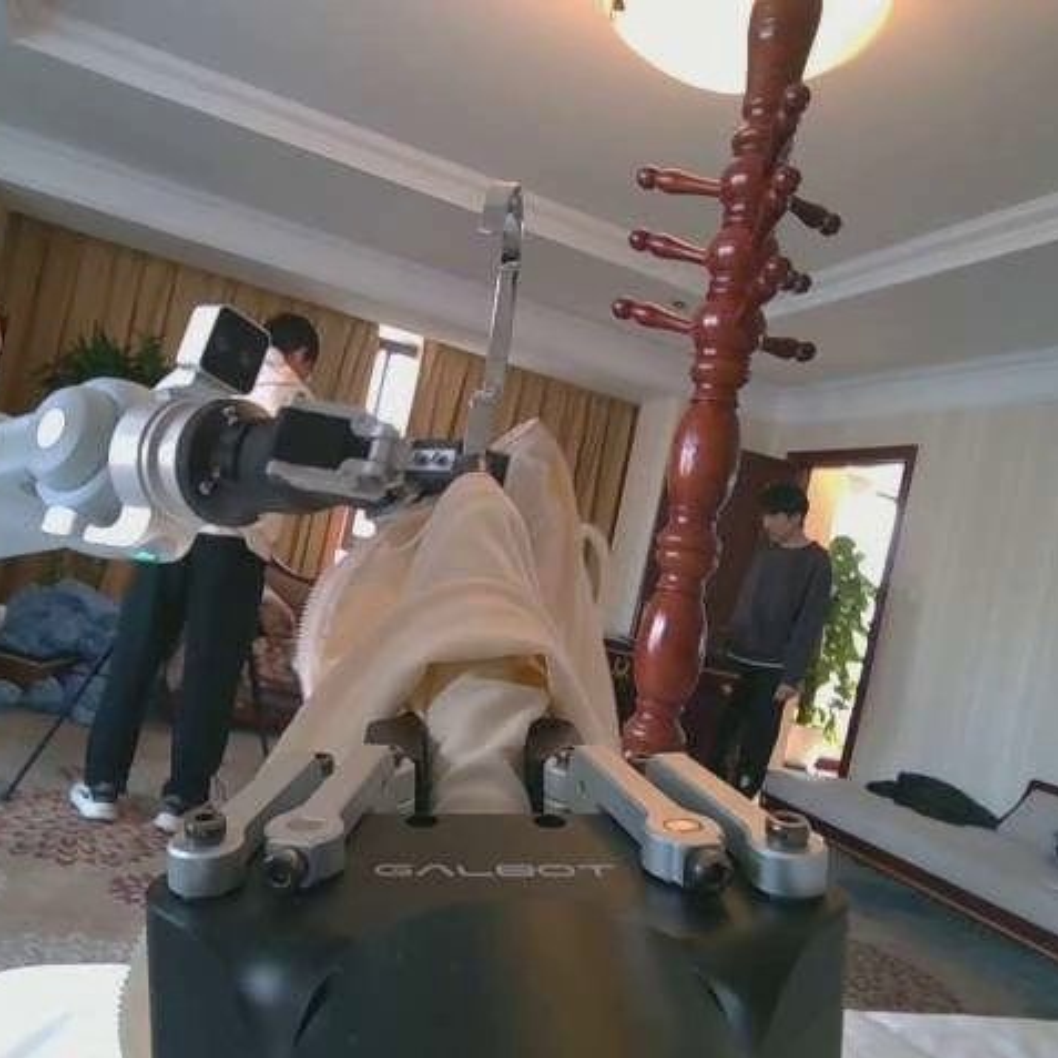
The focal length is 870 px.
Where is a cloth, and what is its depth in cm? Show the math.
Location: (779, 611)
Edges: (763, 664), (802, 547)
Size in the image = √((802 − 763)² + (664 − 547)²) = 123 px
Actual size ≈ 52.6 cm
Depth = focal length × actual size / size in the image = 870 × 52.6 / 123 = 372.0 cm
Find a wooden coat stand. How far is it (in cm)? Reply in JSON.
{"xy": [746, 265], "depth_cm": 105.6}
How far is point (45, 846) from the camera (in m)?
2.29
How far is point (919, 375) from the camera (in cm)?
457.0
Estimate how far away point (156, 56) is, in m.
3.25
